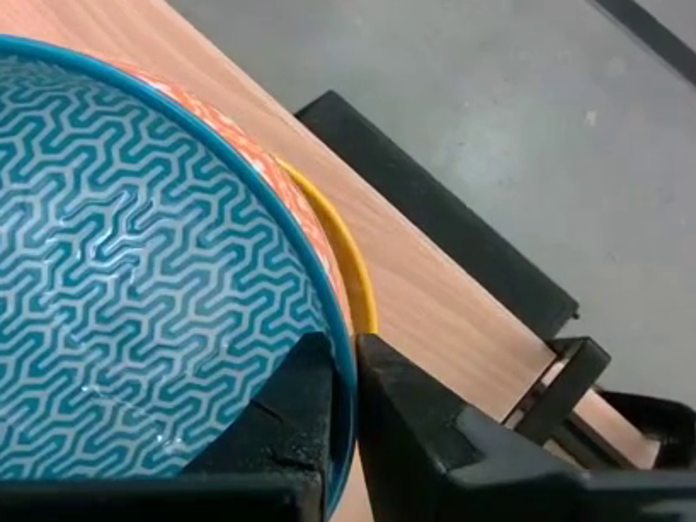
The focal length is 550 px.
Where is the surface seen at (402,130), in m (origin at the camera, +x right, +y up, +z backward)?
(0.116, 0.287, -1.243)

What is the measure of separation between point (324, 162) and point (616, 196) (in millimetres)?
1155

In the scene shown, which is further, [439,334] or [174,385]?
[439,334]

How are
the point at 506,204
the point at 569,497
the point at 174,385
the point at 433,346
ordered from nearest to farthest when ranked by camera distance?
the point at 569,497 < the point at 174,385 < the point at 433,346 < the point at 506,204

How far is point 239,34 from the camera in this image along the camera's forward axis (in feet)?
4.12

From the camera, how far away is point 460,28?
1.31 metres

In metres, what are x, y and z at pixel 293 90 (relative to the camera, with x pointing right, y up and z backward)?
(-0.124, 0.378, -1.237)

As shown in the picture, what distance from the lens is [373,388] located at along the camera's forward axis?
0.283 feet

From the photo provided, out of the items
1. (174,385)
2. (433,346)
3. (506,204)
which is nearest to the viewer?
(174,385)

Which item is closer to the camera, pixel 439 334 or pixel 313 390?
pixel 313 390

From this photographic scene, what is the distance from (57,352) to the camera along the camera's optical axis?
123mm

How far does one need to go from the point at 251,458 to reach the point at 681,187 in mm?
1438

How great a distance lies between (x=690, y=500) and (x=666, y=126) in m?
1.48

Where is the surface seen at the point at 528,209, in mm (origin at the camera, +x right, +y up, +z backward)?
(384, 109, -1236)

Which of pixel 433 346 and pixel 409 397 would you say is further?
pixel 433 346

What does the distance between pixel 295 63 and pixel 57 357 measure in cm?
122.2

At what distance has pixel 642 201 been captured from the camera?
1.27m

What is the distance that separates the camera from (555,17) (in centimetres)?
133.7

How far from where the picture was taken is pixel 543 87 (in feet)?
4.26

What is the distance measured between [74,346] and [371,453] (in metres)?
0.08

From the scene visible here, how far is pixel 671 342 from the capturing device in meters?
1.21

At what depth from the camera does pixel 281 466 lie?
2.34 inches

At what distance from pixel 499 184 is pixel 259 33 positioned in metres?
0.64
